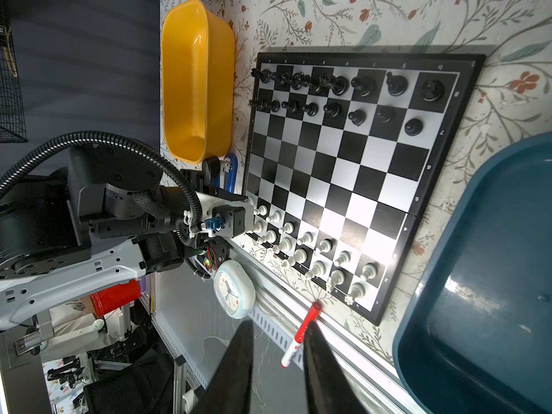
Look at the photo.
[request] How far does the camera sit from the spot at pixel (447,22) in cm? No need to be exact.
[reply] 21
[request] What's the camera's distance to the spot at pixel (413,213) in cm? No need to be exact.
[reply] 24
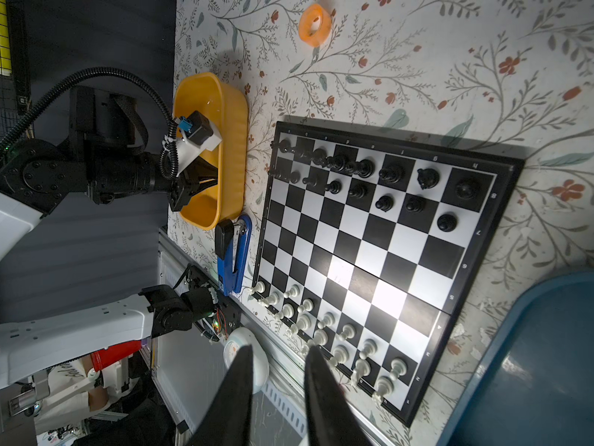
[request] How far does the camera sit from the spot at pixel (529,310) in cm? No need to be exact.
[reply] 23
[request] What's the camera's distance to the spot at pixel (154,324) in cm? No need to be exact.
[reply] 44
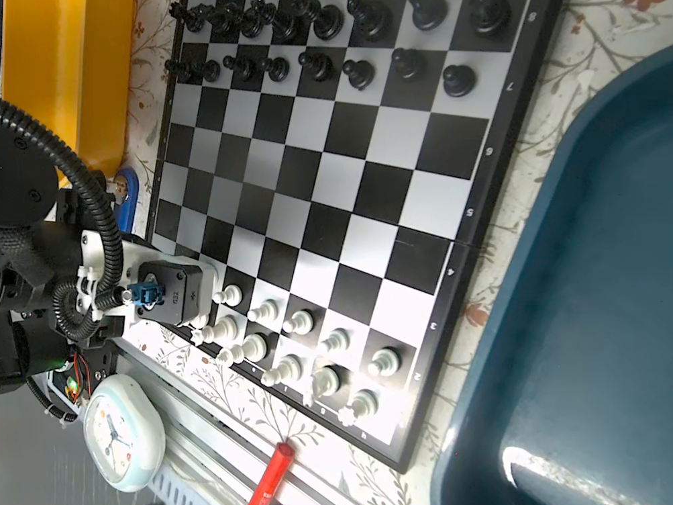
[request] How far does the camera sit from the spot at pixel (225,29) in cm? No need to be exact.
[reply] 35
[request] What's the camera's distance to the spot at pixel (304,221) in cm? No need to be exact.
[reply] 33
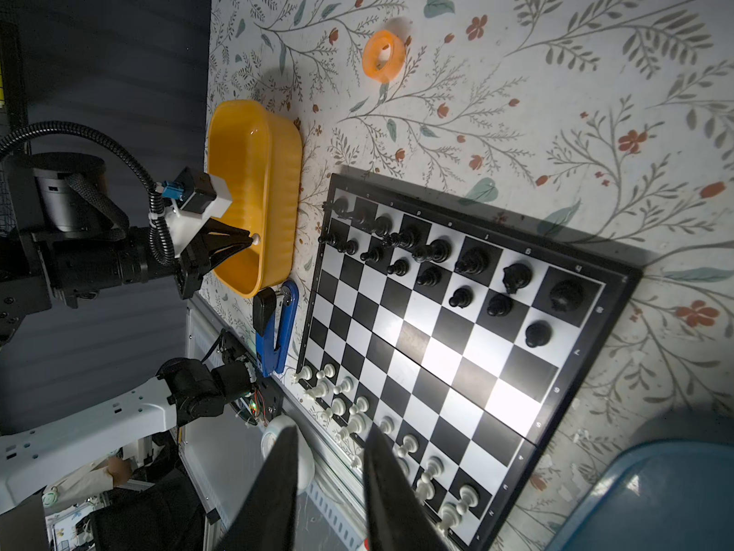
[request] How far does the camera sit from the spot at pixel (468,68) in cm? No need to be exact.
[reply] 27
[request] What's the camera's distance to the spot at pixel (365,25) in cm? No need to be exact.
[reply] 32
